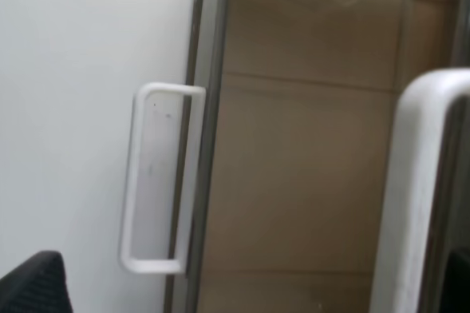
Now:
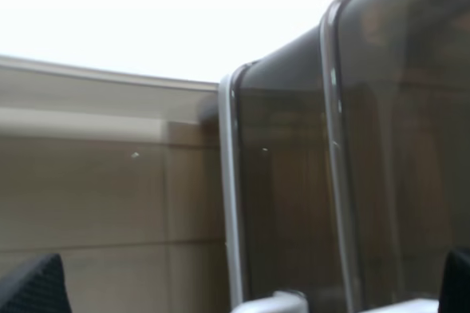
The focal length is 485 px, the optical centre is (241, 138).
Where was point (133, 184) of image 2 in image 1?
[372, 32]
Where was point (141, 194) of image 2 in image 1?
[378, 42]
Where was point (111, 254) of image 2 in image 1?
[344, 94]
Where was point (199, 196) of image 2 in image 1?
[430, 52]
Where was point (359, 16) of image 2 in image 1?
out of view
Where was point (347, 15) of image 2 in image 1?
out of view
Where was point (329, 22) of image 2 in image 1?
out of view
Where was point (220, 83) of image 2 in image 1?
out of view
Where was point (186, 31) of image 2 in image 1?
out of view
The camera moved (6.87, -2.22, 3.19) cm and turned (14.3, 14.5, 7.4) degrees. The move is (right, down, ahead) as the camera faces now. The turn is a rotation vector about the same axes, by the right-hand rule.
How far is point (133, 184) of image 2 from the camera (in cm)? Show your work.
Same point in image 1: (372, 32)
Lens distortion: small
With the camera's turn undone = (372, 32) rotated by (-14.3, -14.5, -7.4) degrees = (238, 149)
Parallax in x = 238 − 133 = 105 px
Pixels from centre = 238 − 241 = -3 px
Depth = (focal length × move right − pixels from centre × move ahead) / parallax = (485 × 6.87 − (-3) × 3.19) / 105 = (3331.95 − (-9.57)) / 105 = 3341.52 / 105 = 31.8 cm
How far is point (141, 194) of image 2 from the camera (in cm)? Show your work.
Same point in image 1: (378, 42)
Lens distortion: small
With the camera's turn undone = (378, 42) rotated by (-14.3, -14.5, -7.4) degrees = (245, 158)
Parallax in x = 245 − 141 = 104 px
Pixels from centre = 245 − 241 = 4 px
Depth = (focal length × move right − pixels from centre × move ahead) / parallax = (485 × 6.87 − 4 × 3.19) / 104 = (3331.95 − 12.76) / 104 = 3319.19 / 104 = 31.9 cm
